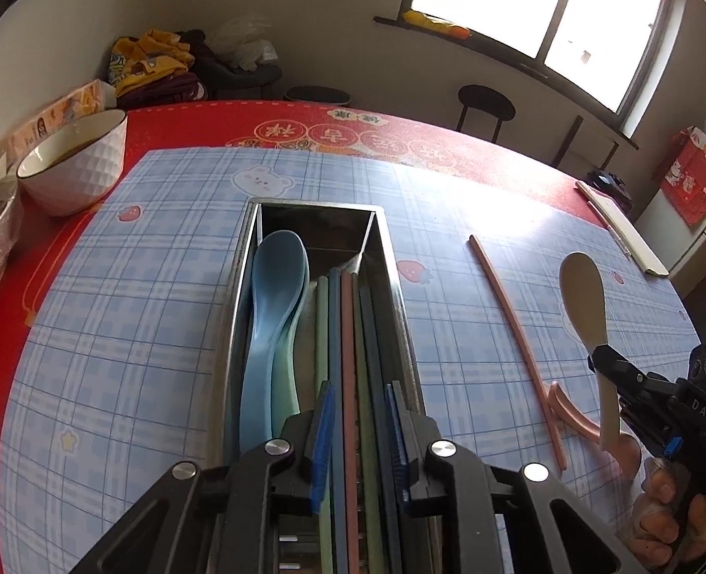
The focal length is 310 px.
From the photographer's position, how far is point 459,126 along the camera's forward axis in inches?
43.20

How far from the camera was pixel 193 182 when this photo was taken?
277 millimetres

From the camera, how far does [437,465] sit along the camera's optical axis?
0.07 metres

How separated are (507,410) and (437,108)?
1.26 metres

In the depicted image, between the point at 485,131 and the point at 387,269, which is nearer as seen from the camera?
the point at 387,269

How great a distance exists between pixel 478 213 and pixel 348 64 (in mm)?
998

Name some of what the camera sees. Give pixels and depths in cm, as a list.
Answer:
- metal tray (394,297): 17.1 cm
- chopsticks (350,357): 18.0 cm

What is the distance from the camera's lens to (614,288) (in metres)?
0.31

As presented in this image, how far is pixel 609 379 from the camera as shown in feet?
0.48

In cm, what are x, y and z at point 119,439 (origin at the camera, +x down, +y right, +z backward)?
(8.3, -13.4, -12.2)

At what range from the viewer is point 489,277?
259mm

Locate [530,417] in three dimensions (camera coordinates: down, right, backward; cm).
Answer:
(9.0, 12.6, -17.8)

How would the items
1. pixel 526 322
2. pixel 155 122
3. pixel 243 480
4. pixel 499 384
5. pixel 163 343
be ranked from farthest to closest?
pixel 155 122
pixel 526 322
pixel 499 384
pixel 163 343
pixel 243 480

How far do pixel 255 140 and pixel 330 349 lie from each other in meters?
0.31

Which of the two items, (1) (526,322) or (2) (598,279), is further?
(1) (526,322)

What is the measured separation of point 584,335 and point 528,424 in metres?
0.07

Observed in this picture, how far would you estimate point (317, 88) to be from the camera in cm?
99.5

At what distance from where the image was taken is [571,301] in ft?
0.58
